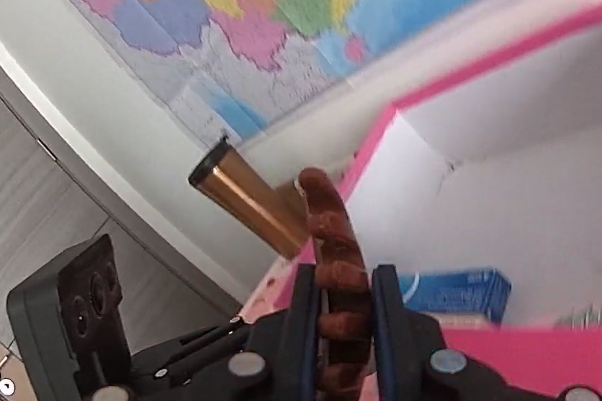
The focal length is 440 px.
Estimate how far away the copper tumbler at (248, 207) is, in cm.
63.1
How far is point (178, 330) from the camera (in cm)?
144.9
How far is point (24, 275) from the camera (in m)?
1.181
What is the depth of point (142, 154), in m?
1.133
